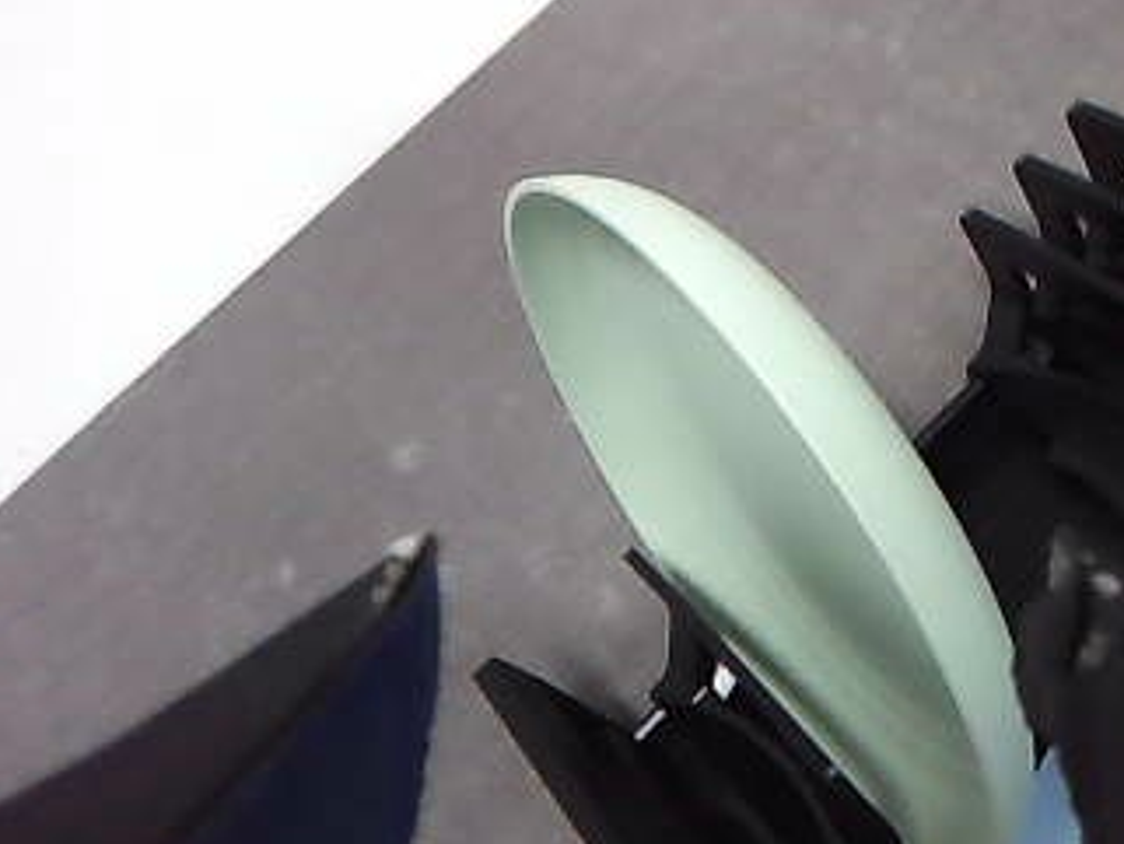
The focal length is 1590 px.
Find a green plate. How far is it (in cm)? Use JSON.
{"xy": [768, 478], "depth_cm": 43.4}
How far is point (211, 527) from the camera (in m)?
0.683
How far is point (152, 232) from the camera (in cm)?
77.3
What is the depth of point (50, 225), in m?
0.746
